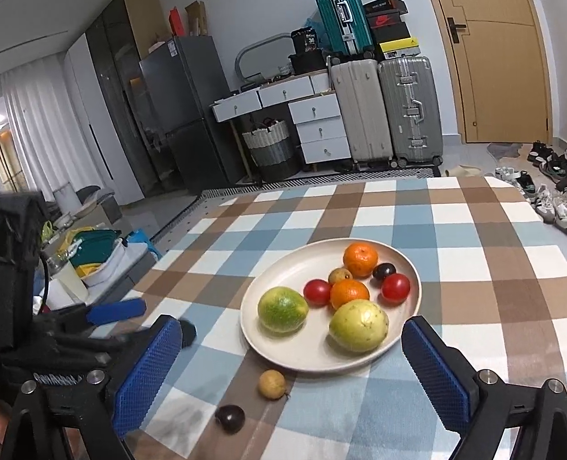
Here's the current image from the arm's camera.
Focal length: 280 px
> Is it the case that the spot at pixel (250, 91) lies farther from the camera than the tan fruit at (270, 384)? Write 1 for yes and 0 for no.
1
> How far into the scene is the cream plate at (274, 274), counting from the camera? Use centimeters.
Around 39 cm.
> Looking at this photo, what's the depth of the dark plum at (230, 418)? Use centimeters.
Estimated at 21 cm.
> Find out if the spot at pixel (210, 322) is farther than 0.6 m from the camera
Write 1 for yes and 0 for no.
0
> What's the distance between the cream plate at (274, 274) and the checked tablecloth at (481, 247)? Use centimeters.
I get 31 cm.
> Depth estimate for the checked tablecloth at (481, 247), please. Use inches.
About 13 in from the camera.
